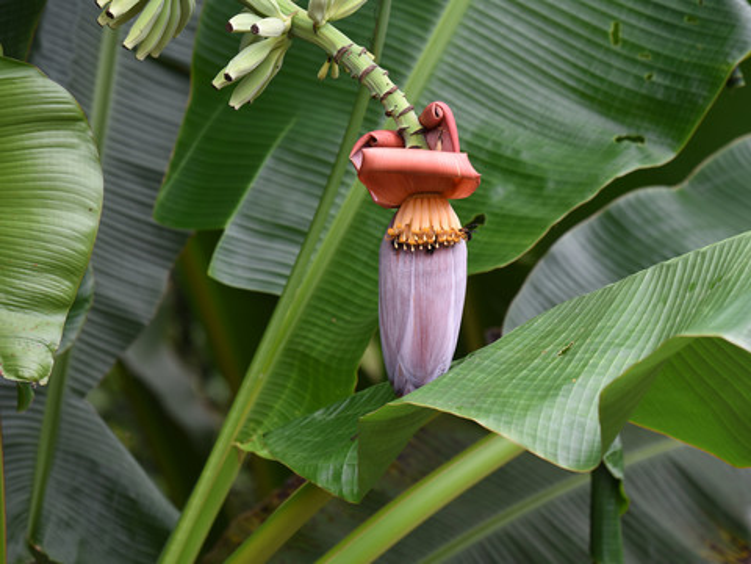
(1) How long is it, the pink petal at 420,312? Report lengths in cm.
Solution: 14 centimetres
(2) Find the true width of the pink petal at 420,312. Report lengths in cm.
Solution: 8 centimetres
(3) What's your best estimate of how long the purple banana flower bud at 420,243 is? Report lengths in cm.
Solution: 26 centimetres
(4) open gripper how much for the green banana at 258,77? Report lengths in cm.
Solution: 2 centimetres
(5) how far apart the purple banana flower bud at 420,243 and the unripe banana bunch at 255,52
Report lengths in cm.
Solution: 24 centimetres
